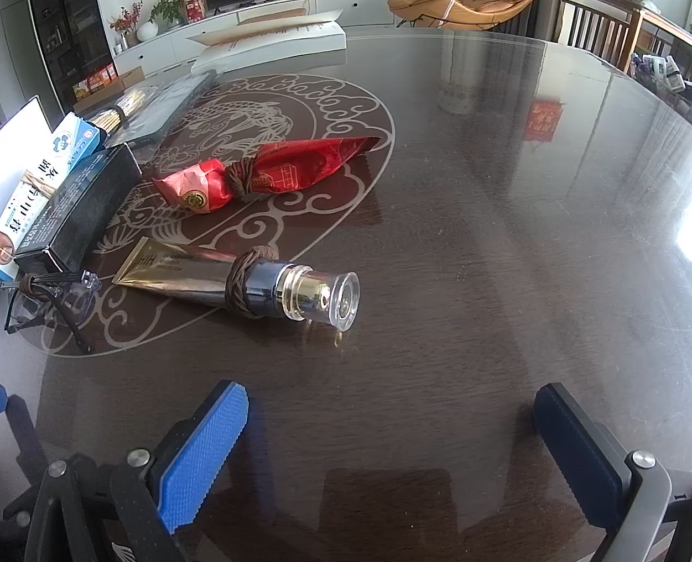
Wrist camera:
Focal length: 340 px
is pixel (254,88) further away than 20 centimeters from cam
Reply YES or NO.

YES.

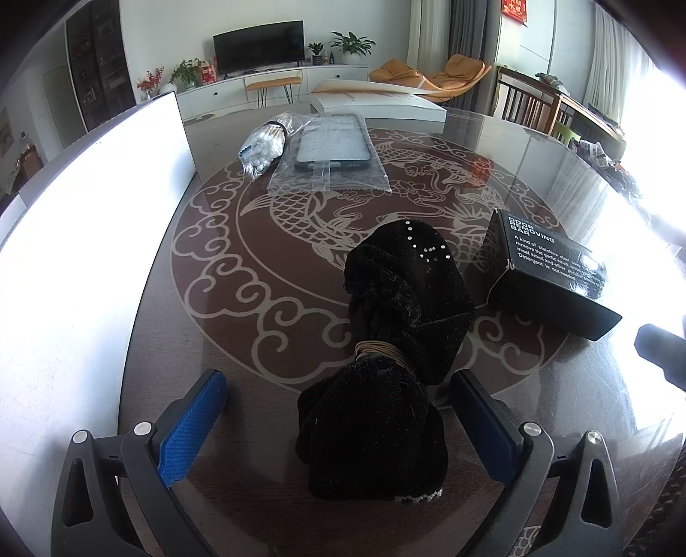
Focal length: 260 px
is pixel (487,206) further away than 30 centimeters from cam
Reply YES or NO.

NO.

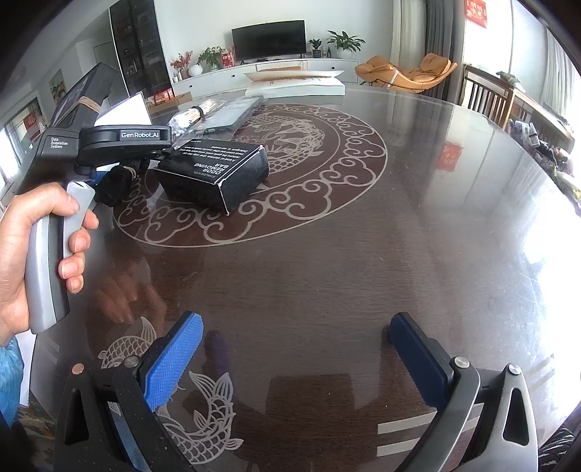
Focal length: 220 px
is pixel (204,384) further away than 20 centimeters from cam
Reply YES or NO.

NO.

